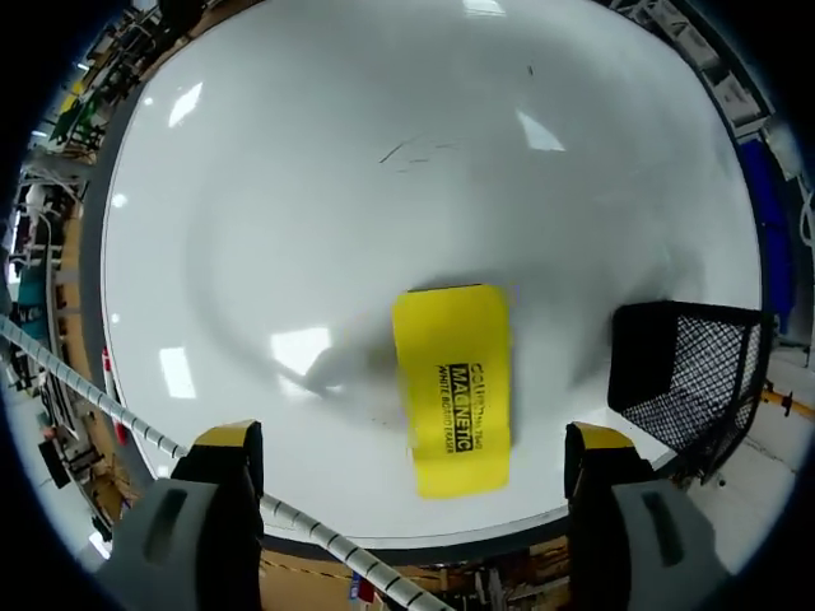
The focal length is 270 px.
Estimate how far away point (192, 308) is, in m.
0.14
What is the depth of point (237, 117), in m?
0.13
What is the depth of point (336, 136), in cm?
12.8
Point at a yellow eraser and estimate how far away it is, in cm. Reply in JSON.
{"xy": [451, 331], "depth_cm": 11.1}
